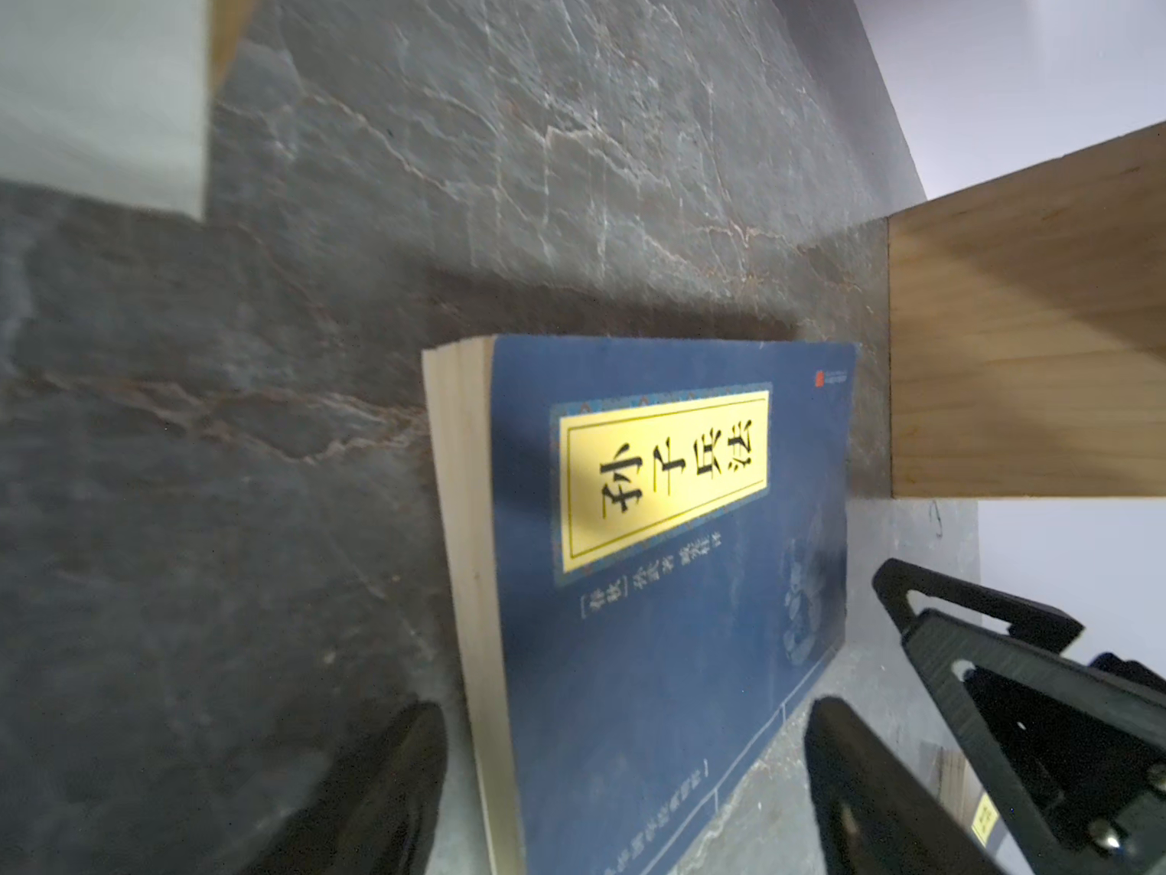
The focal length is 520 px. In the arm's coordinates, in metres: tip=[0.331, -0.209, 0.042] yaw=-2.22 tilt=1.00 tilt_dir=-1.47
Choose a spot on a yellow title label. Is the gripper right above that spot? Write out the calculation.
Yellow title label: pixel (653, 463)
Where the gripper would land: (555, 719)
Offset right in the image ≈ 0.025 m
Offset up in the image ≈ 0.049 m
Image right, in the arm's axes = (cos(yaw), sin(yaw)) = (cos(-2.22), sin(-2.22)) = (-0.605, -0.797)
Image up, in the arm's axes = (-sin(yaw), cos(yaw)) = (0.797, -0.605)
Move = offset right * image right + offset up * image up = 0.025 * (-0.605, -0.797) + 0.049 * (0.797, -0.605) = (0.024, -0.050) m
New position = tip + move = (0.331, -0.209) + (0.024, -0.050) = (0.355, -0.259) m
Distance to move = sqrt(0.024^2 + (-0.050)^2) = 0.055 m
Lined up (within 0.02 m)? 0.055 >= 0.02, so no
